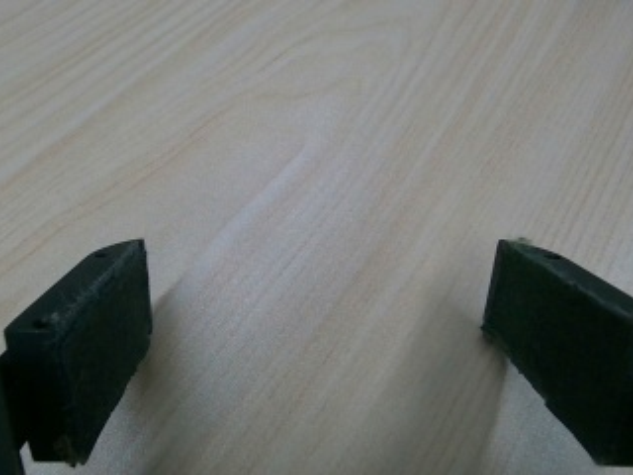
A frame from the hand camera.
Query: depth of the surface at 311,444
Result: 0.090 m
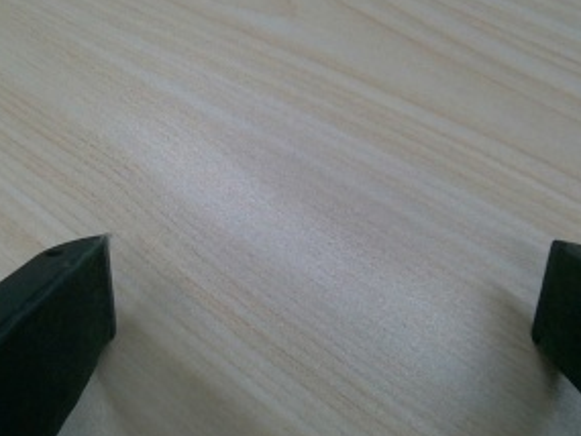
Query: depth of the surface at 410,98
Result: 0.130 m
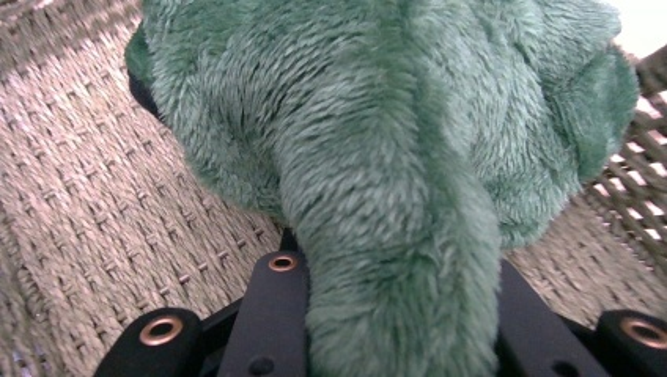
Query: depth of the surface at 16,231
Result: 0.173 m
